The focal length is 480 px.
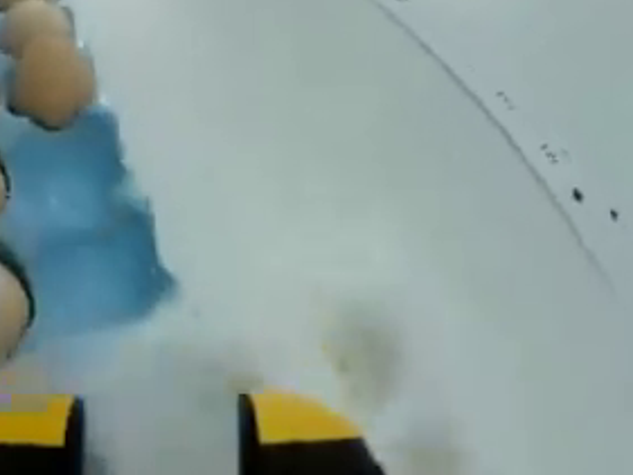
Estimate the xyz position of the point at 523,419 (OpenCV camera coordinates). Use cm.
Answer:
(9.4, 7.8, 18.1)

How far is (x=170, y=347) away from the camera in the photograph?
137 mm

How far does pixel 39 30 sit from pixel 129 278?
0.132 m

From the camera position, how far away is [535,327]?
20.5cm

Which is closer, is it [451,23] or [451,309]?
[451,309]

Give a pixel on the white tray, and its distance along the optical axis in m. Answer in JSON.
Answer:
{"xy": [84, 223], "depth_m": 0.158}

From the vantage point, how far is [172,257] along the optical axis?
6.16 inches

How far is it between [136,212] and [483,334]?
152mm

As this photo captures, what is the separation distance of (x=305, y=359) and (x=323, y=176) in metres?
0.098

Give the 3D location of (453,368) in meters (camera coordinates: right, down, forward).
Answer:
(0.059, 0.053, 0.185)

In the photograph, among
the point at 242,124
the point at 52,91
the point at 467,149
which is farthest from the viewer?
the point at 467,149

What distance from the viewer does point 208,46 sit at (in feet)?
0.838

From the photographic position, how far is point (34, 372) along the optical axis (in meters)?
0.120

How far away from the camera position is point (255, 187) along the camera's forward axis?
20.9 cm

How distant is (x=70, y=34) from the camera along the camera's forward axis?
18.7 cm

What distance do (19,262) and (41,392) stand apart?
4.7 centimetres

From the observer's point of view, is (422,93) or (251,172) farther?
(422,93)

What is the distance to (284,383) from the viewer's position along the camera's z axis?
0.465 feet
